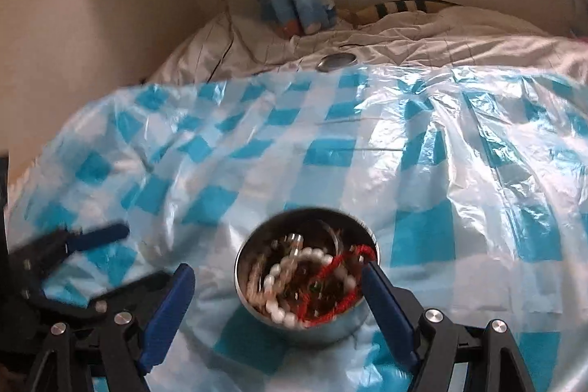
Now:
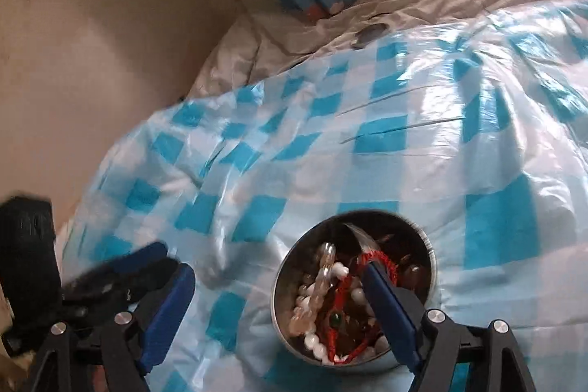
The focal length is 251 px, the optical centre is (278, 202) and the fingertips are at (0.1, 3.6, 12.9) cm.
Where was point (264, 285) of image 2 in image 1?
[212, 264]
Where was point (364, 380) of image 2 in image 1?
[308, 350]
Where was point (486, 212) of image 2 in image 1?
[413, 225]
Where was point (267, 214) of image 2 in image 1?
[220, 202]
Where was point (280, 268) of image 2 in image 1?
[240, 249]
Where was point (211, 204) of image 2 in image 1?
[163, 187]
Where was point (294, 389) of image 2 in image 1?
[243, 359]
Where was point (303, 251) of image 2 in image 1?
[260, 236]
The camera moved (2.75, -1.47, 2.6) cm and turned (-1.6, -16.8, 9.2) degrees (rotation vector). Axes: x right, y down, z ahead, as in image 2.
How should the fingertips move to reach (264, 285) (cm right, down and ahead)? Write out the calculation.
Match in image 1: (212, 264)
Lens distortion: too large to triangulate
Depth by eye ~ 20.6 cm
Right of the camera ~ -1.1 cm
Down from the camera ~ 7.1 cm
From the fingertips = (right, down, depth) - fingertips = (-1.1, 7.1, 20.6) - (0.1, 3.6, 12.9) = (-1.2, 3.5, 7.7) cm
Would the fingertips close on that exact spot? no
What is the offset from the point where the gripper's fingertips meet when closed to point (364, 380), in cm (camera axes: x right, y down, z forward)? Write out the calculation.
Match in image 1: (308, 350)
Lens distortion: too large to triangulate
Depth by eye ~ 11.5 cm
Right of the camera ~ 5.2 cm
Down from the camera ~ 10.6 cm
From the fingertips = (right, down, depth) - fingertips = (5.2, 10.6, 11.5) - (0.1, 3.6, 12.9) = (5.1, 7.0, -1.4) cm
Would the fingertips close on that exact spot? no
